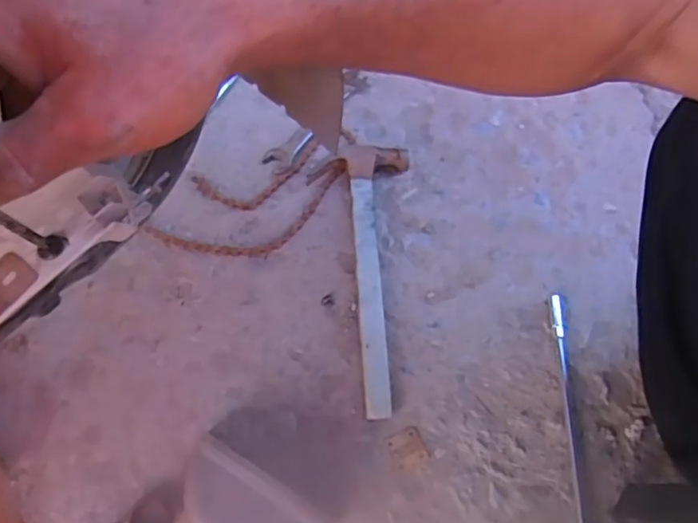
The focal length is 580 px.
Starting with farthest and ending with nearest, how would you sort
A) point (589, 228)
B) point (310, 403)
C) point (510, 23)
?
point (589, 228) → point (310, 403) → point (510, 23)

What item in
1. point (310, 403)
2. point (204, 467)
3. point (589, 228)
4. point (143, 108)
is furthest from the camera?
point (589, 228)

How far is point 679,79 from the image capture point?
294 mm

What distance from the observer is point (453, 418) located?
2.051 feet

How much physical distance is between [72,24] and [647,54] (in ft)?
0.888

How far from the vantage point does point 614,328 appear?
0.667 m

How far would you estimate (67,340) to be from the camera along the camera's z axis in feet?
2.157

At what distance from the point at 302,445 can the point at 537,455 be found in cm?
24.9

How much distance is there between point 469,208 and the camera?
73.0cm

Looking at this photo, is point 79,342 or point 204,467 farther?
point 79,342

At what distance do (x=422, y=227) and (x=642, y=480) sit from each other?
0.370 m

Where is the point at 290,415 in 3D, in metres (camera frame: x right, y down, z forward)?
(-0.061, 0.164, 0.625)

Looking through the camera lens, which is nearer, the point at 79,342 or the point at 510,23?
the point at 510,23

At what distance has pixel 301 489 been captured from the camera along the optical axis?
58.8 centimetres

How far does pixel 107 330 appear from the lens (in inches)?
26.24

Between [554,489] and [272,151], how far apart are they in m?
0.511

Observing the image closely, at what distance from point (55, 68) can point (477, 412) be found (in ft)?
1.773

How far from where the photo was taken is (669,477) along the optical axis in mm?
596

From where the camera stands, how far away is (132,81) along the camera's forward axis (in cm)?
20.6

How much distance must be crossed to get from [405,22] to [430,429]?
465 mm

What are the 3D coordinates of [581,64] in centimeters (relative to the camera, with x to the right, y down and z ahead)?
(12.4, -10.5, 30.4)

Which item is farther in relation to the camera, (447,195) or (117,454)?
(447,195)

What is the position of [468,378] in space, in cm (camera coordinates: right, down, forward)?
(13.4, 13.0, 64.3)
